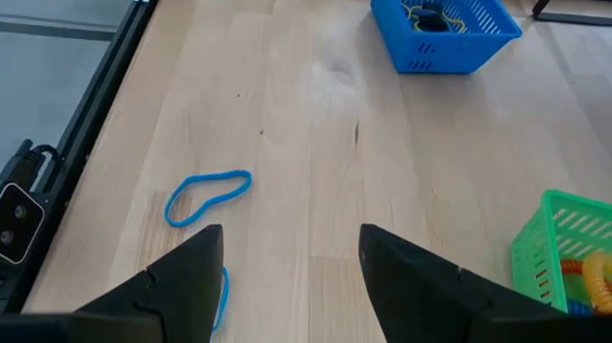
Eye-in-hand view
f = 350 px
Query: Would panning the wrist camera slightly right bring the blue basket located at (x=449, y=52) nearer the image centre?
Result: yes
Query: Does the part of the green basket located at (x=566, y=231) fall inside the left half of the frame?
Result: no
